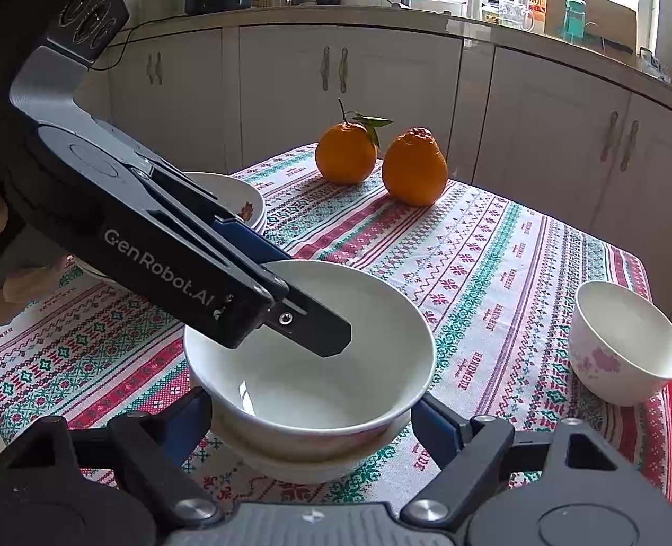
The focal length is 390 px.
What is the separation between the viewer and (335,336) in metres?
0.143

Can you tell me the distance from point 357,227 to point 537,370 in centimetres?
23.4

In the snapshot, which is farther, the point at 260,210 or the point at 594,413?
the point at 260,210

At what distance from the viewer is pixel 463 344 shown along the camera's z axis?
28.4 centimetres

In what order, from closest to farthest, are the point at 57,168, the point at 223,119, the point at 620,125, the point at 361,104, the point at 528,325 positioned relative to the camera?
the point at 57,168 < the point at 528,325 < the point at 620,125 < the point at 361,104 < the point at 223,119

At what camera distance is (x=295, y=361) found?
0.186m

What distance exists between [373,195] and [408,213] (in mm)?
59

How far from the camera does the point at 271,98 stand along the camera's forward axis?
4.096 feet

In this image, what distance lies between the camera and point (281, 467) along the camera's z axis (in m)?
0.126

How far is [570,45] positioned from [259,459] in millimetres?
1070

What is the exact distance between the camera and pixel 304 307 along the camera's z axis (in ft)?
0.458

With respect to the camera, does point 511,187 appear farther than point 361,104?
No

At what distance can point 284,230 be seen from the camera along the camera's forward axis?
402mm

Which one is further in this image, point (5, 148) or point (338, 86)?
point (338, 86)

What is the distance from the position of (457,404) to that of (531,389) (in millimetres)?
63

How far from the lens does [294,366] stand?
185mm

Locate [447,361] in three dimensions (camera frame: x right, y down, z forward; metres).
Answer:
(0.080, 0.062, 0.269)

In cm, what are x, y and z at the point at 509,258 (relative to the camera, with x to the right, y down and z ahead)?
(18.7, -1.8, 39.9)

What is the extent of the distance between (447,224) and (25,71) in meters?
0.430

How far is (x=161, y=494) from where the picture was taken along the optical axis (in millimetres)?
55

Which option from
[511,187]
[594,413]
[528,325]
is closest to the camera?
[594,413]

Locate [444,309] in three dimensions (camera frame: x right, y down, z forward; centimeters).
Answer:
(9.0, 2.9, 31.6)

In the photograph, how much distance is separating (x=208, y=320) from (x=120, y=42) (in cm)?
192.0
